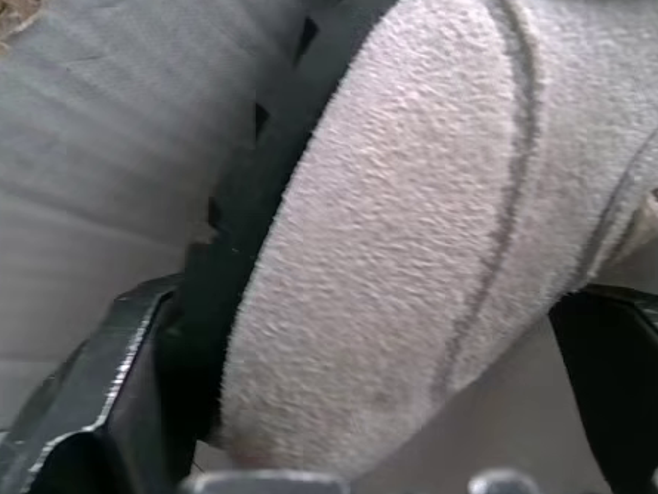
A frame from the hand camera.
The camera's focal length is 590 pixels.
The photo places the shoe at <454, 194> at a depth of 6.8 cm.
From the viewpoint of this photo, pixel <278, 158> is 6.6 cm away.
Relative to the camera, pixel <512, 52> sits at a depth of 6.8 cm.
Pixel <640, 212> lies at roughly 7.4 cm from the camera.
